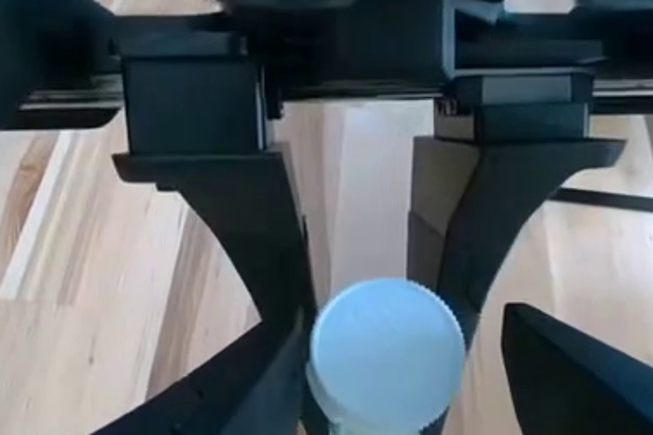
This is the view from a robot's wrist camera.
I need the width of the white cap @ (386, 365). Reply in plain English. The true width of the white cap @ (386, 365) is 2.5 cm.
